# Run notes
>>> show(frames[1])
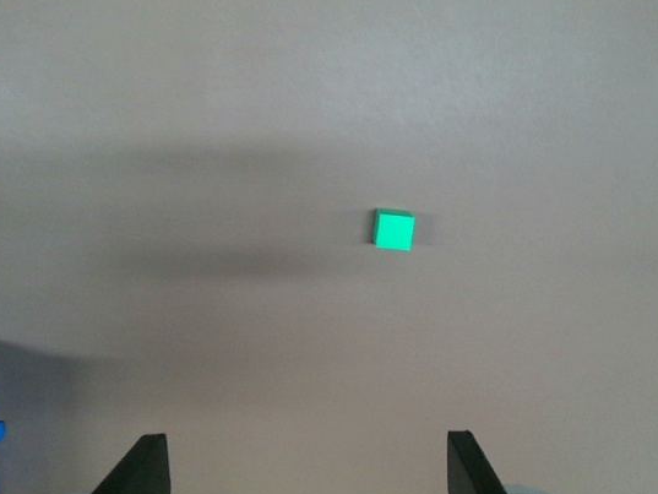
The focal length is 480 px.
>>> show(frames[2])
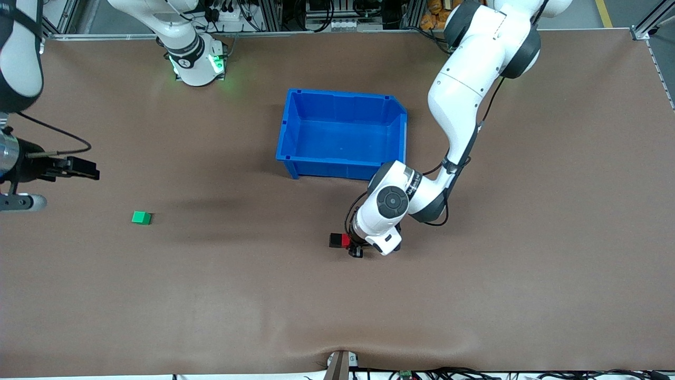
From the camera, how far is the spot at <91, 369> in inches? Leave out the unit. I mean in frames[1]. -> 22.2
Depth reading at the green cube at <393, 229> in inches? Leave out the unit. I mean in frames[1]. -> 18.9
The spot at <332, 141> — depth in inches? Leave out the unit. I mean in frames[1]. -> 19.3
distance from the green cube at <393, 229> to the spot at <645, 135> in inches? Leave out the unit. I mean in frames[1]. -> 10.9
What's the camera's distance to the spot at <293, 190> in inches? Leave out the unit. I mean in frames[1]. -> 19.8
